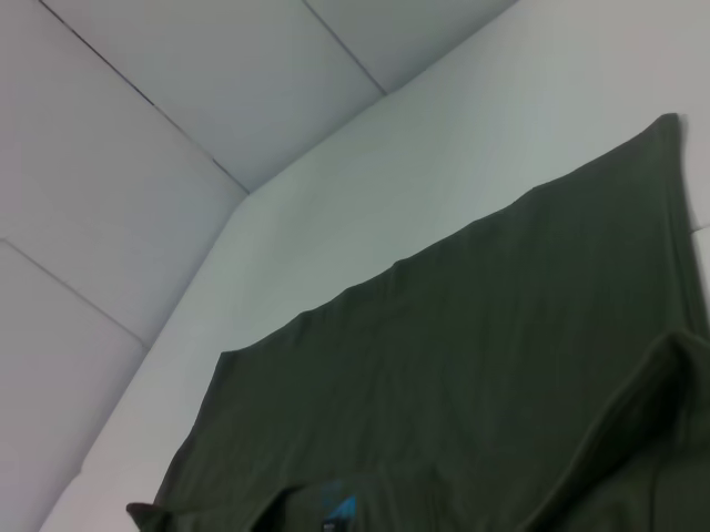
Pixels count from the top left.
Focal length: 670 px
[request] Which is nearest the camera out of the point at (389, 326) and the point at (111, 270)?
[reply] The point at (389, 326).
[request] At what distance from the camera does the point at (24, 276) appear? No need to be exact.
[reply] About 97 centimeters.
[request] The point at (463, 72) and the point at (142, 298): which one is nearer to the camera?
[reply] The point at (463, 72).
